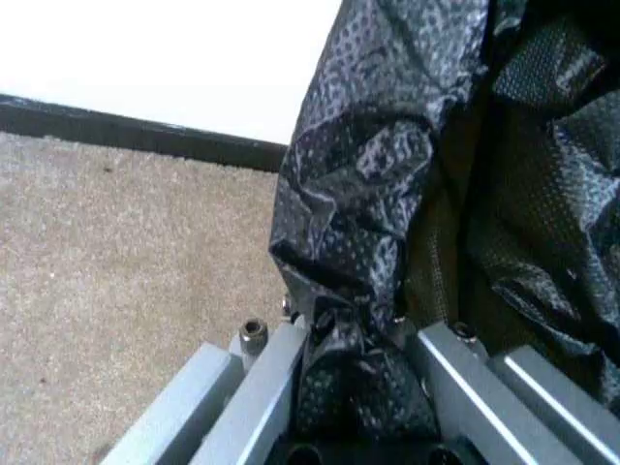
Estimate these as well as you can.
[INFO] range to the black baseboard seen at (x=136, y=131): 18 inches
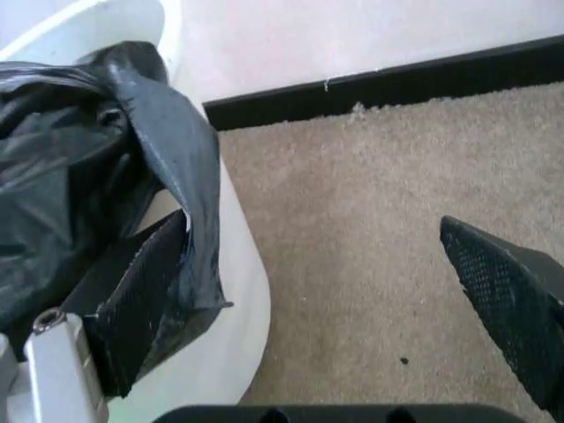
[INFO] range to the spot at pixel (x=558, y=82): 15 inches
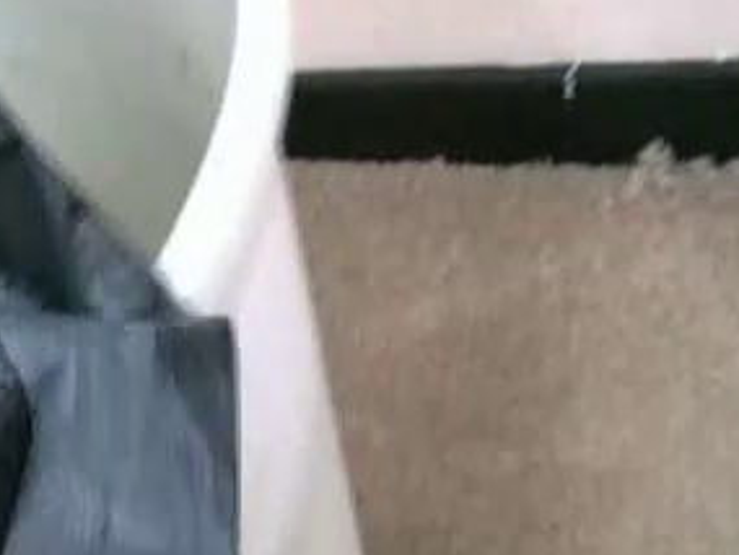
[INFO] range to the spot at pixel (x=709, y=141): 20 inches
